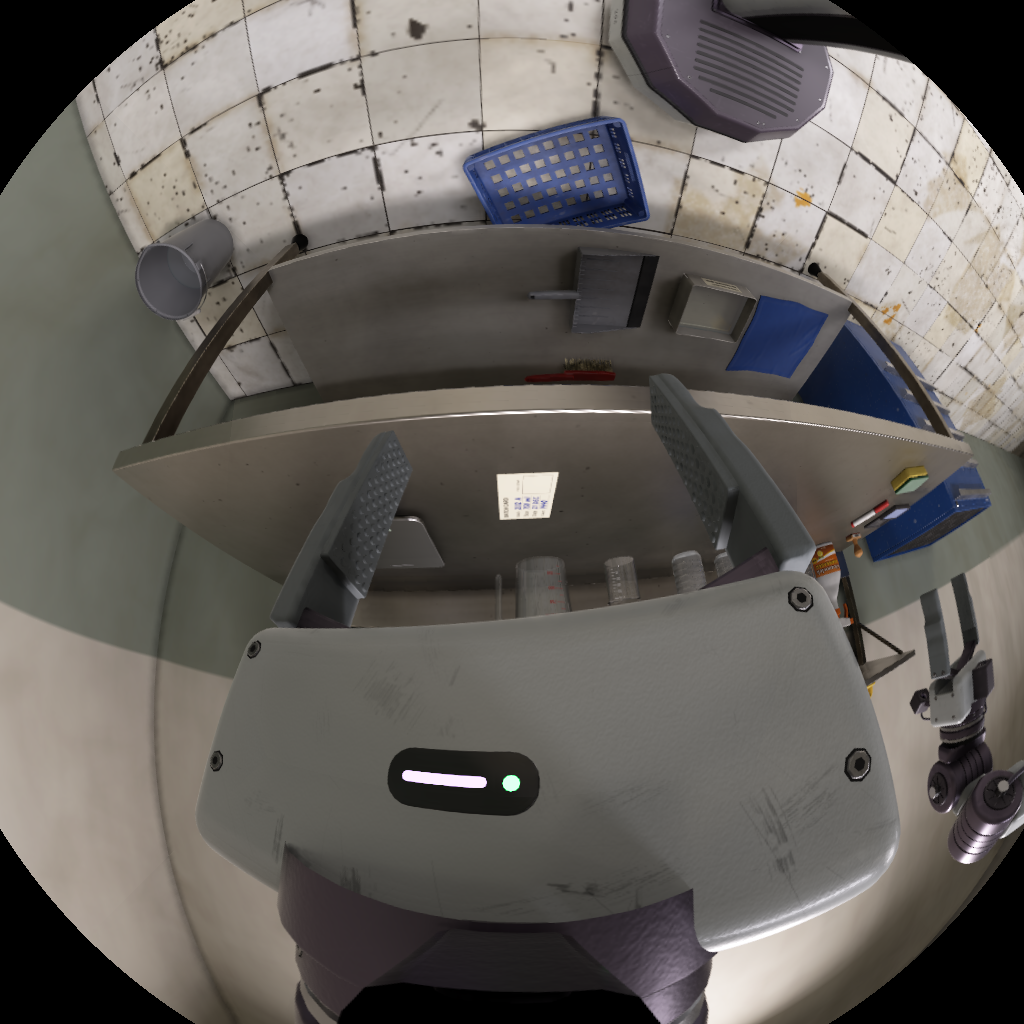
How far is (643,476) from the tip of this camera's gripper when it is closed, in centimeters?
36.2

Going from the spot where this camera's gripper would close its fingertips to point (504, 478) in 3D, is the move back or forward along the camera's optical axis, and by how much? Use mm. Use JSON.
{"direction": "forward", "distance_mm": 309}

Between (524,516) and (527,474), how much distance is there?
11.8 cm

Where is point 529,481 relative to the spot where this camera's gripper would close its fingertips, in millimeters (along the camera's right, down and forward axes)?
(19, -3, 318)

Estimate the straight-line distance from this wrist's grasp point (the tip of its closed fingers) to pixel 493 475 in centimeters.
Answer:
30.4

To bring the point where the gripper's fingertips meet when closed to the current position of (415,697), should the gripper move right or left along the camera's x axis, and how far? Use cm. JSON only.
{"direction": "left", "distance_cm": 1.7}

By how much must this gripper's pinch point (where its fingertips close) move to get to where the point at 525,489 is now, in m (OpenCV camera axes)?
(0.014, 0.006, 0.335)

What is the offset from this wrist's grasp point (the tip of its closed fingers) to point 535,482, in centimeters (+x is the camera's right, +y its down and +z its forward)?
(2.6, -0.2, 32.1)

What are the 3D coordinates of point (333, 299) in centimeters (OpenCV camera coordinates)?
(-47.9, -57.1, 77.7)

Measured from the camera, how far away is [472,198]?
0.76 m

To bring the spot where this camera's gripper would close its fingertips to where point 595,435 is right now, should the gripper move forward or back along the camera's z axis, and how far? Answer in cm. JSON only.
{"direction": "forward", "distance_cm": 23.9}

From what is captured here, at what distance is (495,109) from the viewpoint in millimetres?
507

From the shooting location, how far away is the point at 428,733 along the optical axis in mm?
39

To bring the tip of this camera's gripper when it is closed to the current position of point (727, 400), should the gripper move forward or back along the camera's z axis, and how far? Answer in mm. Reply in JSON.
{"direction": "forward", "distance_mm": 217}

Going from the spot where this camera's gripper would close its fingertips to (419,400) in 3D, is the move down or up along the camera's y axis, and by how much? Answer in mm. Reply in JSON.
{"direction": "up", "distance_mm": 79}

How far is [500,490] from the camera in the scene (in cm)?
47.7

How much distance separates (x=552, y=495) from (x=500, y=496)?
7.1 cm

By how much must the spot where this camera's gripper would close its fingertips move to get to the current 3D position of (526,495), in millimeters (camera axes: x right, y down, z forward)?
(16, 13, 350)

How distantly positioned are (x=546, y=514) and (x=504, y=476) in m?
0.13

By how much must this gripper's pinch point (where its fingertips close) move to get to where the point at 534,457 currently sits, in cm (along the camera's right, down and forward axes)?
(2.2, -2.7, 27.3)
